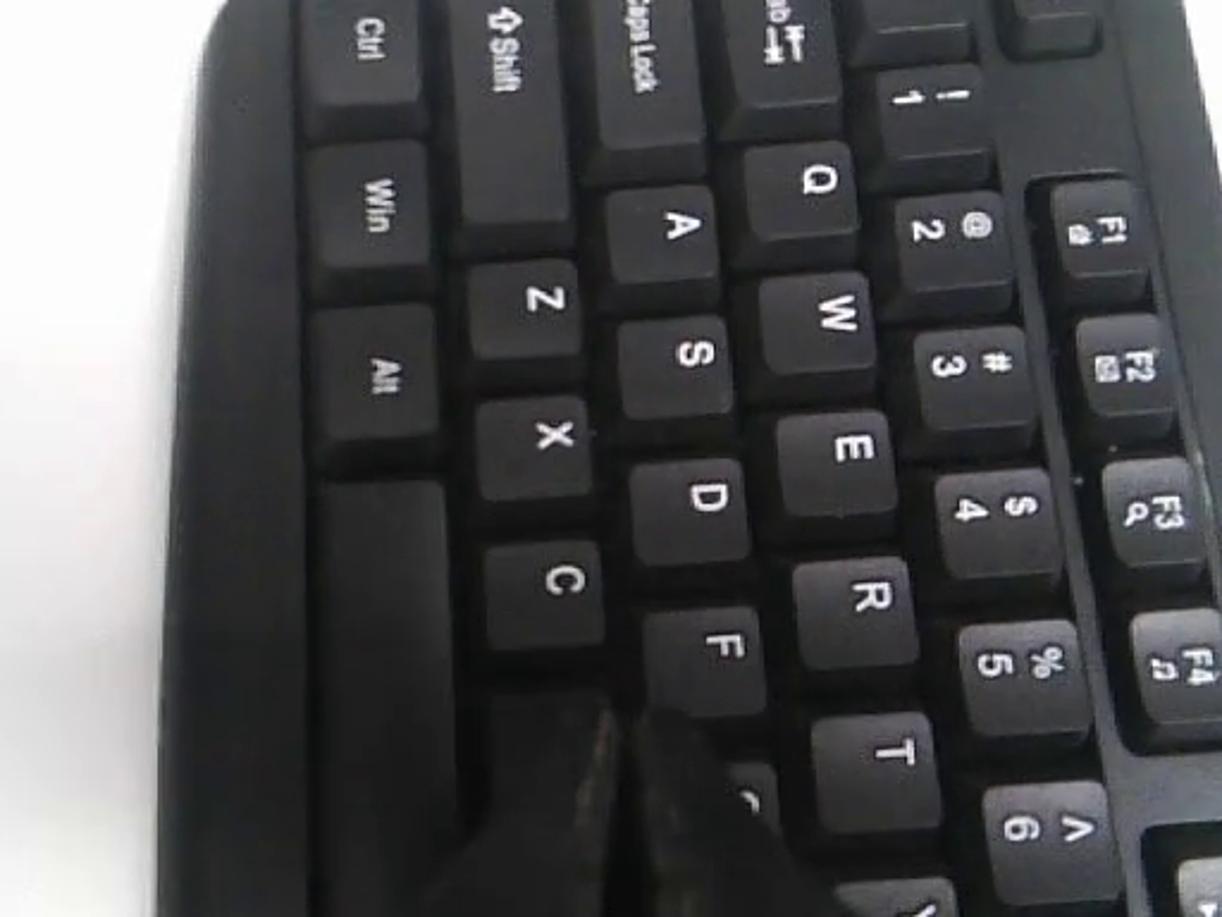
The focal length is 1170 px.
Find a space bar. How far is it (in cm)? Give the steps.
Pixel: (385, 741)
Opposite edges: (317, 721), (453, 720)
Size in pixels = √((453 - 317)² + (721 - 720)²) = 136 px
True size ≈ 1.7 cm
Depth = focal length × true size / size in pixels = 1170 × 1.7 / 136 = 14.6 cm
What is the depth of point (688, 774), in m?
0.099
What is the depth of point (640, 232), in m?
0.155
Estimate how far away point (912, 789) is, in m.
0.138
